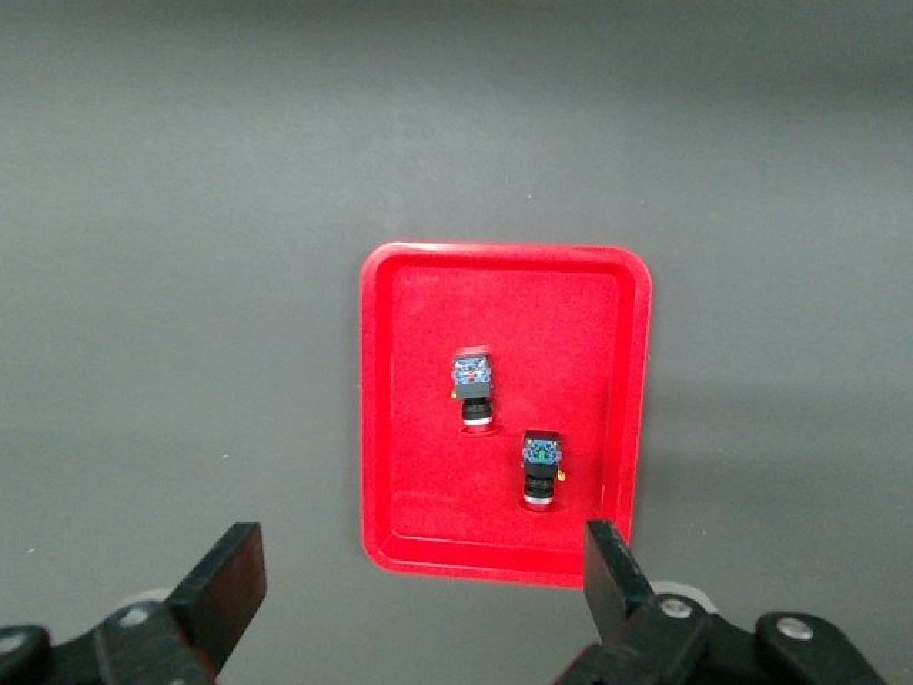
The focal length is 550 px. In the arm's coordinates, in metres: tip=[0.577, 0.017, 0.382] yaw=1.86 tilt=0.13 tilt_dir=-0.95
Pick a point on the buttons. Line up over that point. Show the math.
Buttons: at (474, 386)
Spot straight below the gripper: (497, 361)
Error right in the picture ≈ -0.020 m
Error up in the picture ≈ -0.019 m
Picture right, in the arm's axes = (cos(yaw), sin(yaw)) = (cos(1.86), sin(1.86)) = (-0.285, 0.958)
Picture up, in the arm's axes = (-sin(yaw), cos(yaw)) = (-0.958, -0.285)
Move = error right · picture right + error up · picture up = -0.020 · (-0.285, 0.958) + (-0.019) · (-0.958, -0.285) = (0.024, -0.014) m
New position = tip + move = (0.577, 0.017) + (0.024, -0.014) = (0.601, 0.003) m
Length of the move = √(0.024² + (-0.014)²) = 0.028 m
Lined up before moving (within 0.02 m)? 0.028 ≥ 0.02, so no
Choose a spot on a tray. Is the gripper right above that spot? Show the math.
Tray: at (415, 427)
Spot straight below the gripper: (497, 361)
Error right in the picture ≈ -0.084 m
Error up in the picture ≈ -0.068 m
Picture right, in the arm's axes = (cos(yaw), sin(yaw)) = (cos(1.86), sin(1.86)) = (-0.285, 0.958)
Picture up, in the arm's axes = (-sin(yaw), cos(yaw)) = (-0.958, -0.285)
Move = error right · picture right + error up · picture up = -0.084 · (-0.285, 0.958) + (-0.068) · (-0.958, -0.285) = (0.089, -0.061) m
New position = tip + move = (0.577, 0.017) + (0.089, -0.061) = (0.666, -0.044) m
Length of the move = √(0.089² + (-0.061)²) = 0.108 m
Lined up (within 0.02 m)? 0.108 ≥ 0.02, so no
